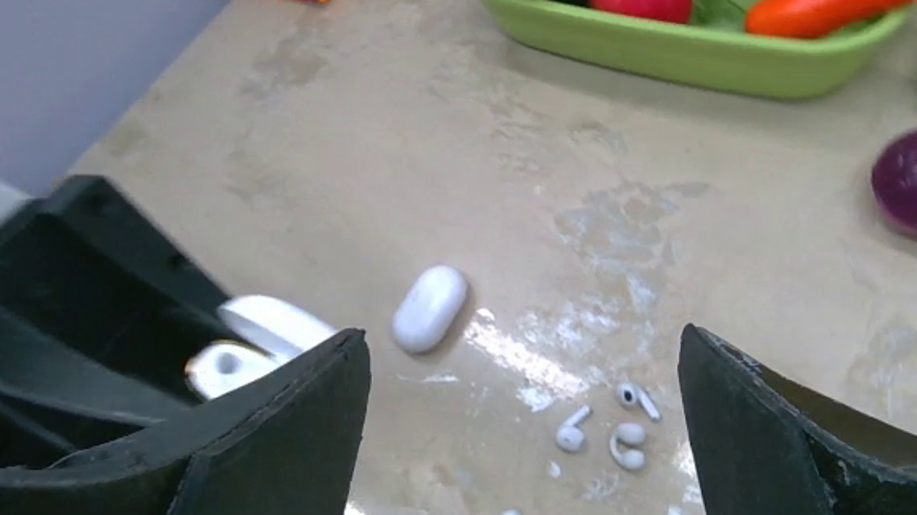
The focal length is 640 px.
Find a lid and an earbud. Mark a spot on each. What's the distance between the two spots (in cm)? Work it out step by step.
Lid: at (280, 329), depth ~ 21.0 cm
Earbud: at (631, 433), depth ~ 38.4 cm
Gap across the image ~ 16.6 cm
Depth gap = 38.4 - 21.0 = 17.4 cm
Straight-line distance = sqrt(gap across the image**2 + depth gap**2) = sqrt(16.6**2 + 17.4**2) = 24.0 cm
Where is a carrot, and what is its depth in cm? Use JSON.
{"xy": [816, 7], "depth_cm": 41.2}
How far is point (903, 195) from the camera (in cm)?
38.4
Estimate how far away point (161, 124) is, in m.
0.631
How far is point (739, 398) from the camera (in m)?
0.104
